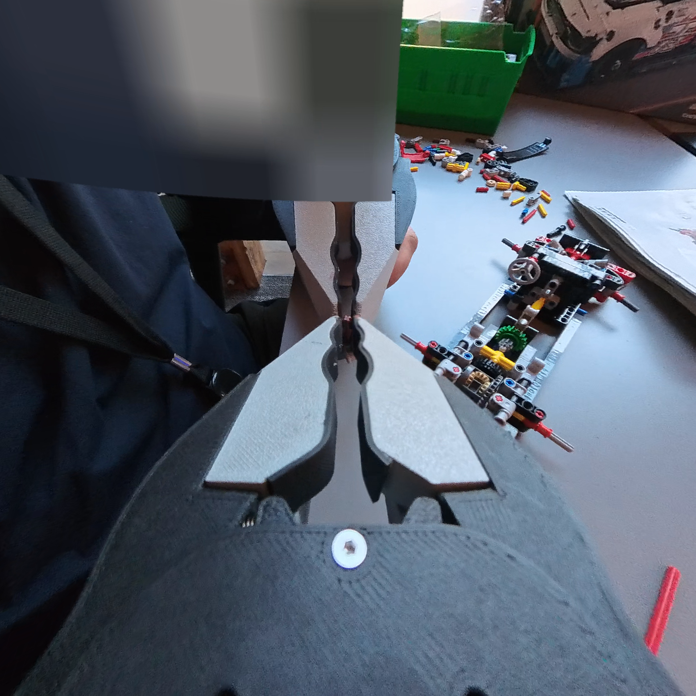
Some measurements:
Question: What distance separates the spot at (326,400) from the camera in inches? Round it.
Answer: ~3in

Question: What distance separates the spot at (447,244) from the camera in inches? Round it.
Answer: ~13in

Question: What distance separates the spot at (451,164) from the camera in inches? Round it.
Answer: ~17in

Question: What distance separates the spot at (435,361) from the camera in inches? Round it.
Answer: ~9in

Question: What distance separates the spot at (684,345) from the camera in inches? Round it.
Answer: ~10in

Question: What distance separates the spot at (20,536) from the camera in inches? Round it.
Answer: ~6in

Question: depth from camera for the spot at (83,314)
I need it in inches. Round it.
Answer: ~7in

